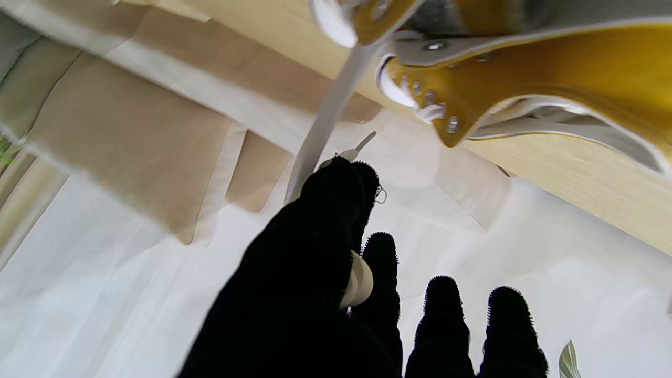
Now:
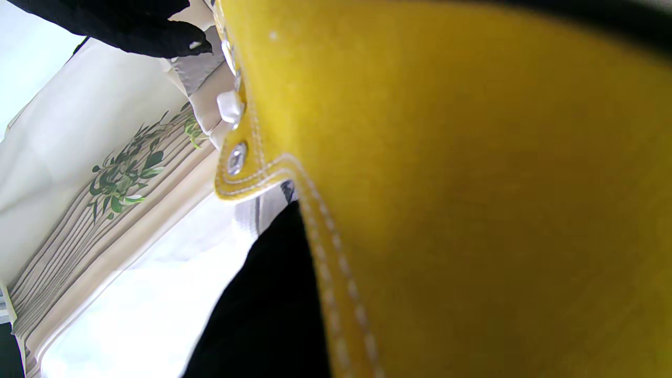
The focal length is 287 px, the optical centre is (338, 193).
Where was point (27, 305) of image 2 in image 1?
out of view
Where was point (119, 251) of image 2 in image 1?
out of view
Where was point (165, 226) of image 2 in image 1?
[7, 256]
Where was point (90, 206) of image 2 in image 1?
out of view
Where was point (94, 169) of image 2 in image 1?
out of view
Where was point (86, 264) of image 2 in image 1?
out of view
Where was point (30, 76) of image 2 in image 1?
out of view
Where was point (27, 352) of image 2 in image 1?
out of view
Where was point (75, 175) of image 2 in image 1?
out of view
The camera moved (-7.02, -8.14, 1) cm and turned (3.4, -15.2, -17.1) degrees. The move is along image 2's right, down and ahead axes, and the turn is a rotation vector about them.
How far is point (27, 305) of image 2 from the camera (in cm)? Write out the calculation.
In image 1: out of view, so can't triangulate
Depth: about 74.5 cm
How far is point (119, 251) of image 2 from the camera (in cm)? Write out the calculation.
In image 1: out of view, so can't triangulate
Depth: about 65.4 cm
